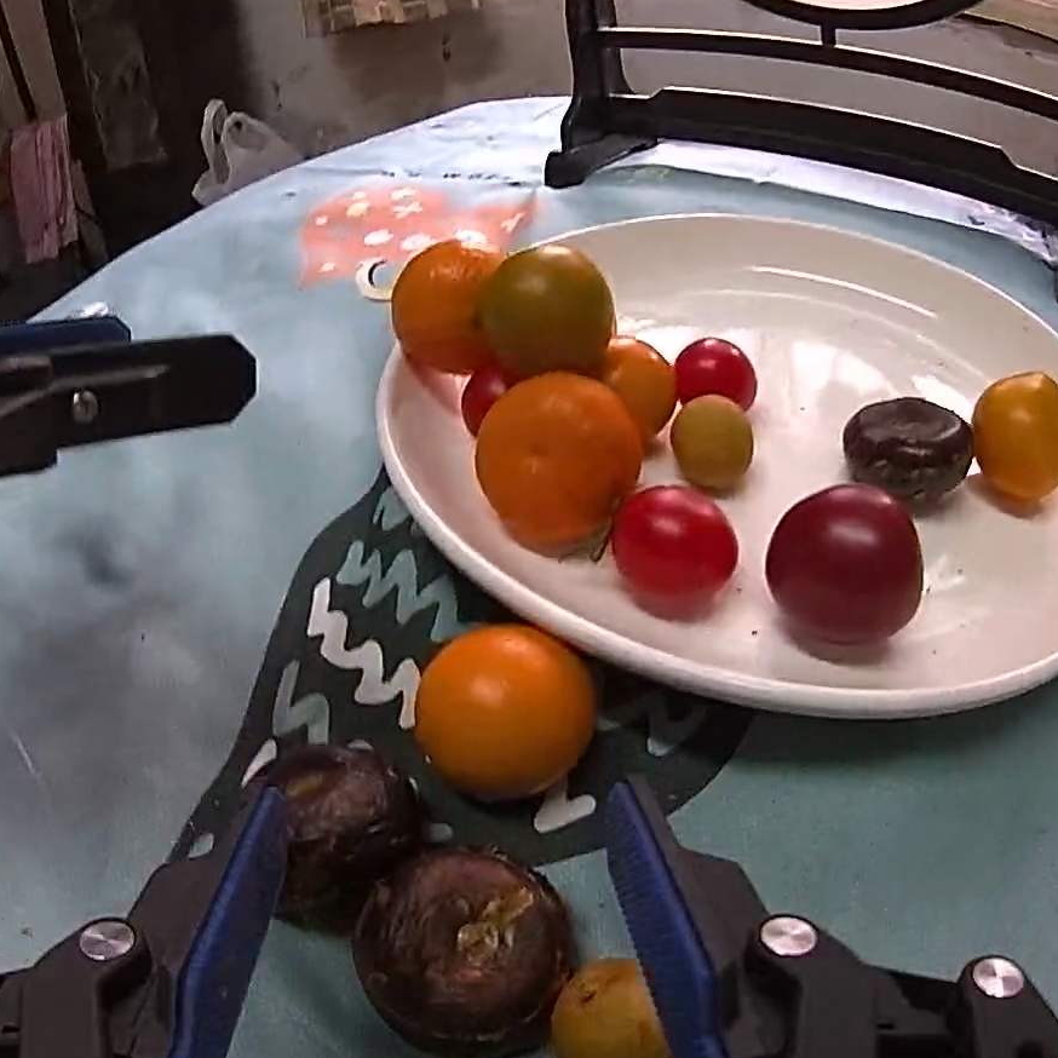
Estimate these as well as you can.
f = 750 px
- the orange at (505,703) vs the small yellow-brown round fruit at (605,1031), which is further away
= orange
- I'd like to know the width of the orange at (505,703). (Unit: cm)
= 3.7
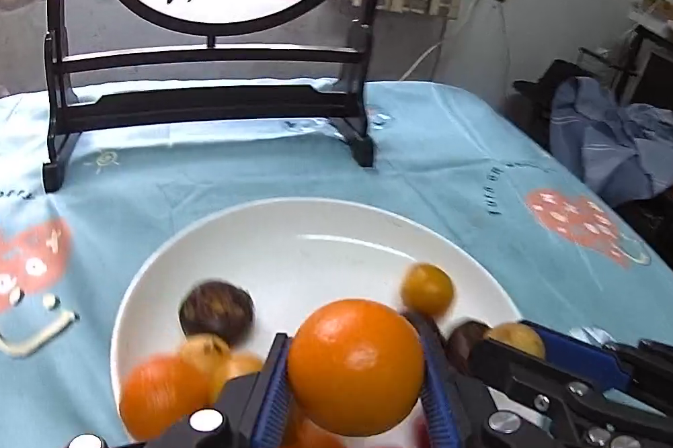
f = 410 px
- the white plate at (299,256) vs the orange fruit at (355,362), which is further away
= white plate
- I'd like to know the width of the orange fruit at (355,362). (Unit: cm)
= 3.5
